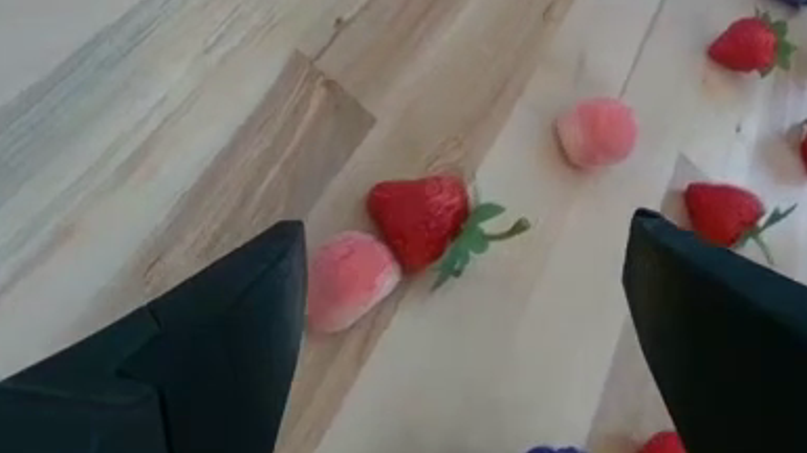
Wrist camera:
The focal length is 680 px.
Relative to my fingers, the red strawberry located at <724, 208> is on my right.
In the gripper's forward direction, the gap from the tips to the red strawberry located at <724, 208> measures 185 millimetres.
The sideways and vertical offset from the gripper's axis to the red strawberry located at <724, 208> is 139 millimetres right and 86 millimetres down.
